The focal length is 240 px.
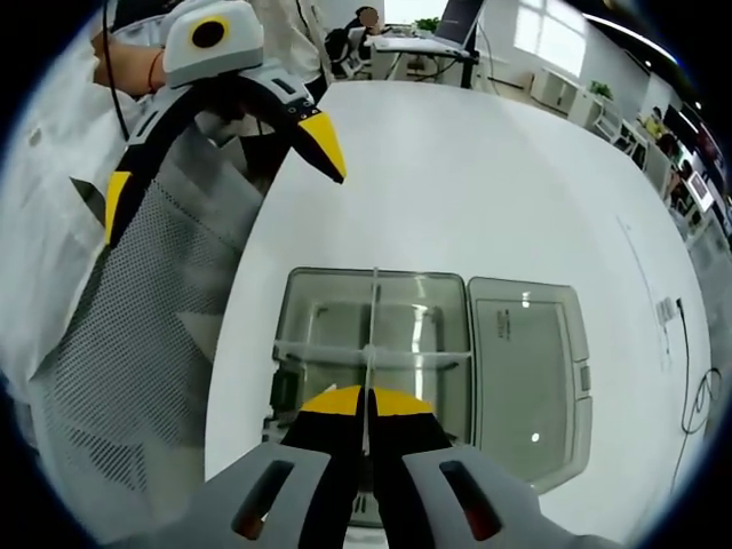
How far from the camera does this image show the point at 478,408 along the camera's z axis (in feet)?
0.39

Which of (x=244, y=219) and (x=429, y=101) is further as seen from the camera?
(x=429, y=101)

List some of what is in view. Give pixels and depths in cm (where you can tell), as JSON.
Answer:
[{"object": "hinged lid", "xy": [525, 367], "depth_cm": 13.7}, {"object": "thin clear divider", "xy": [372, 316]}, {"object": "mesh chair seat", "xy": [150, 308]}, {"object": "open plastic box", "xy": [320, 316], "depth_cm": 19.1}]

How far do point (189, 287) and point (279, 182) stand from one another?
17.3 cm

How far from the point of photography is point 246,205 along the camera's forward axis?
250 mm

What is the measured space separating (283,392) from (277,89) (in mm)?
200

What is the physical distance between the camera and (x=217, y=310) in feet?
0.69

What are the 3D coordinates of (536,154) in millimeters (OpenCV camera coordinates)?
(304, -223, 311)

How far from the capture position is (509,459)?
10.6cm

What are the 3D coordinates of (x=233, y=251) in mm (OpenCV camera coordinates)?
(-146, -31, 236)

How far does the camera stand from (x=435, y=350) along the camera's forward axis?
172mm

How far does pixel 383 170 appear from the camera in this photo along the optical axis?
0.28 metres

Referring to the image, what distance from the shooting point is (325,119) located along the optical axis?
0.13 metres

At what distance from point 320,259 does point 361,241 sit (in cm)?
4.2

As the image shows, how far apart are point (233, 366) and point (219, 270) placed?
0.340ft

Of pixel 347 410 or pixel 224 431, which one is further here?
pixel 224 431

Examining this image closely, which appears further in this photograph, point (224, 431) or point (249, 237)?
point (249, 237)

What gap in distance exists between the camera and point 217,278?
0.709 ft
